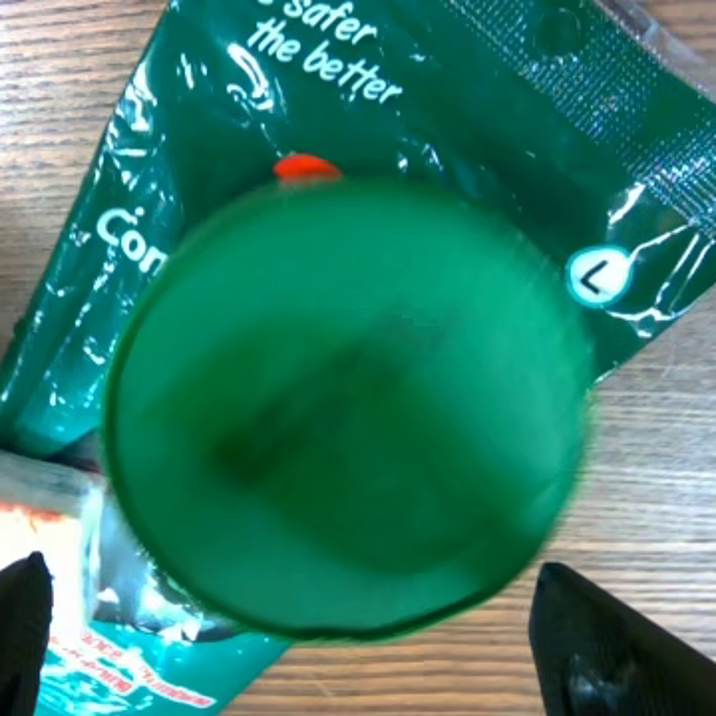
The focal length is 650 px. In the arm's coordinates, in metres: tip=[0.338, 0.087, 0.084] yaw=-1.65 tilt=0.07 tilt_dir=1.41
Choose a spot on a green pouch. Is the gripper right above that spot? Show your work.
Green pouch: at (537, 106)
Going straight down, the gripper lands at: (298, 502)
Offset right in the picture ≈ 0.047 m
Offset up in the picture ≈ 0.063 m
Picture right, in the arm's axes = (cos(yaw), sin(yaw)) = (cos(-1.65), sin(-1.65)) = (-0.079, -0.997)
Picture up, in the arm's axes = (-sin(yaw), cos(yaw)) = (0.997, -0.079)
Move = offset right × picture right + offset up × picture up = 0.047 × (-0.079, -0.997) + 0.063 × (0.997, -0.079) = (0.059, -0.052) m
Target = tip + move = (0.338, 0.087) + (0.059, -0.052) = (0.397, 0.035) m
Distance to move = √(0.059² + (-0.052)²) = 0.079 m
Lined up (within 0.02 m)? 0.079 ≥ 0.02, so no
